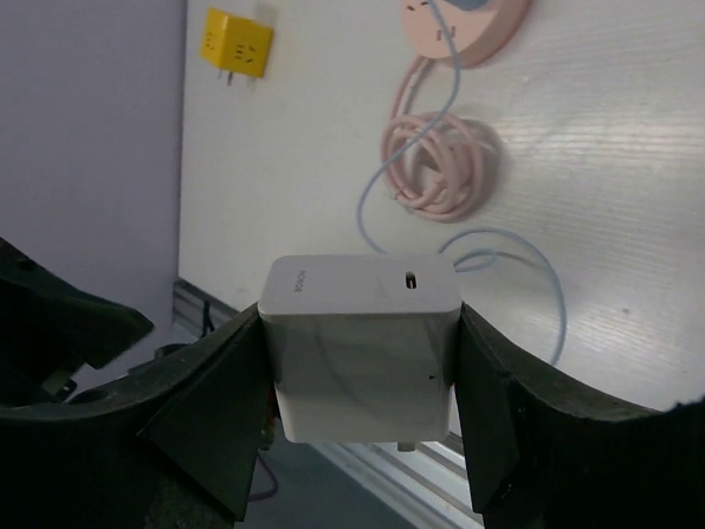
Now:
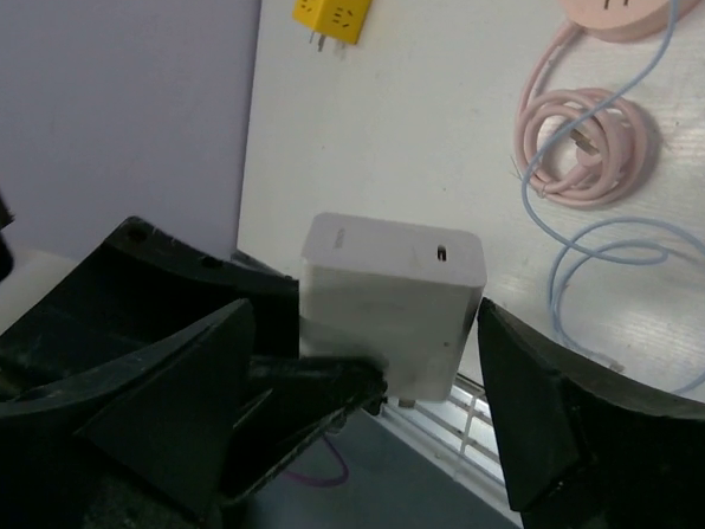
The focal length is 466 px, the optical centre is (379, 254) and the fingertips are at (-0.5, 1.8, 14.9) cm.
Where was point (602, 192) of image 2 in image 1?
[452, 205]
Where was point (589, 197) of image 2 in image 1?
[444, 210]
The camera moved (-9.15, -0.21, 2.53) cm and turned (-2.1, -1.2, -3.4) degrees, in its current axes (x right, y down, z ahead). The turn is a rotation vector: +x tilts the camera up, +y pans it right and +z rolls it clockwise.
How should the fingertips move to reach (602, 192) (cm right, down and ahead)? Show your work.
Match in image 1: (452, 205)
Lens distortion: small
Corrected for the turn = (452, 205) rotated by (2.1, 1.2, 3.4) degrees = (466, 192)
Disparity in x = 466 - 602 = -136 px
Pixels from centre = 466 - 379 = 87 px
Depth = (focal length * move right - pixels from centre * move ahead) / disparity = (466 * (-9.15) - 87 * 2.53) / (-136) = (-4263.9 - 220.11) / (-136) = -4484.01 / (-136) = 33.0 cm
Right of the camera: about 15.9 cm
Down from the camera: about -4.4 cm
From the fingertips = (right, down, depth) - fingertips = (15.9, -4.4, 33.0) - (-0.5, 1.8, 14.9) = (16.4, -6.2, 18.1) cm
Would the fingertips close on that exact spot? no
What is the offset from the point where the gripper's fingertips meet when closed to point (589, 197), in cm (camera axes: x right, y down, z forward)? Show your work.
Match in image 1: (444, 210)
Lens distortion: small
Corrected for the turn = (444, 210) rotated by (2.1, 1.2, 3.4) degrees = (457, 197)
Disparity in x = 457 - 589 = -132 px
Pixels from centre = 457 - 379 = 78 px
Depth = (focal length * move right - pixels from centre * move ahead) / disparity = (466 * (-9.15) - 78 * 2.53) / (-132) = (-4263.9 - 197.34) / (-132) = -4461.24 / (-132) = 33.8 cm
Right of the camera: about 15.4 cm
Down from the camera: about -4.2 cm
From the fingertips = (right, down, depth) - fingertips = (15.4, -4.2, 33.8) - (-0.5, 1.8, 14.9) = (15.9, -6.0, 18.9) cm
Would the fingertips close on that exact spot? no
